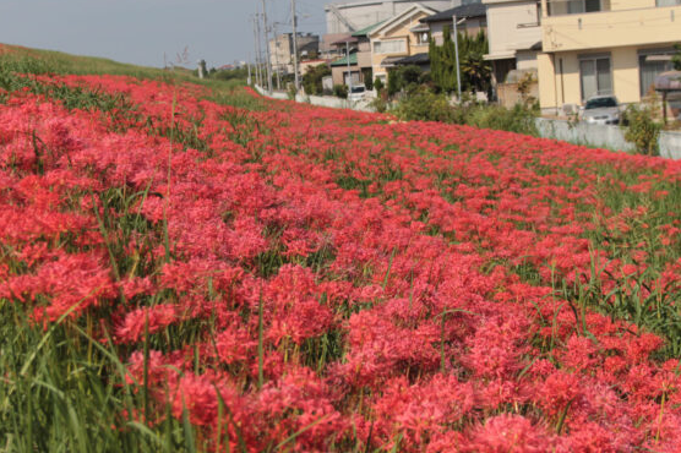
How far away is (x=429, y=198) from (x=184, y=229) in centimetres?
384

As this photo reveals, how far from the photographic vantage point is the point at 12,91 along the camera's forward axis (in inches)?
311

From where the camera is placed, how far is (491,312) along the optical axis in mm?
3652

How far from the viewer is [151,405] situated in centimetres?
203

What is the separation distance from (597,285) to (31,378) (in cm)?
353

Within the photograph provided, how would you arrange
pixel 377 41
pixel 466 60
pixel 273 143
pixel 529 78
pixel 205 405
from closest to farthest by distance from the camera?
pixel 205 405
pixel 273 143
pixel 529 78
pixel 466 60
pixel 377 41

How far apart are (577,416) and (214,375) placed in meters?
1.26

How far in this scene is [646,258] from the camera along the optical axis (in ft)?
20.2

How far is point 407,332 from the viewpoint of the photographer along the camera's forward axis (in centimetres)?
283

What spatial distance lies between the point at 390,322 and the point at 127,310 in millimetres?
993

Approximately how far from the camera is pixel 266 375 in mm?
2452

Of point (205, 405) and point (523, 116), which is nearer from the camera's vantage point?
point (205, 405)

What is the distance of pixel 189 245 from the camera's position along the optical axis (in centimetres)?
314

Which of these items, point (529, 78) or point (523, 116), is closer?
point (523, 116)

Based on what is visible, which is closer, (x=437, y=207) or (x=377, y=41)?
(x=437, y=207)

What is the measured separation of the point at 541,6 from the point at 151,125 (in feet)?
116

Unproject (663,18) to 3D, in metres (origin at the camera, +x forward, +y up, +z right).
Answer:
(36.84, 10.41, 16.19)

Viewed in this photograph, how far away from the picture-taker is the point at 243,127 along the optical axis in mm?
10010

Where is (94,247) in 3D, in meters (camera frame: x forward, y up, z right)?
(3.01, -0.09, -0.98)

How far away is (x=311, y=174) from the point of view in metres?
6.81

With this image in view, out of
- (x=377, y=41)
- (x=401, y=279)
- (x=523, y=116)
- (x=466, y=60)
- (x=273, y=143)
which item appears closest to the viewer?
(x=401, y=279)

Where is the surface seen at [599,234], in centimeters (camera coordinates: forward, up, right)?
(703, -8, 248)

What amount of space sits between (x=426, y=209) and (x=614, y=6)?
35183 mm
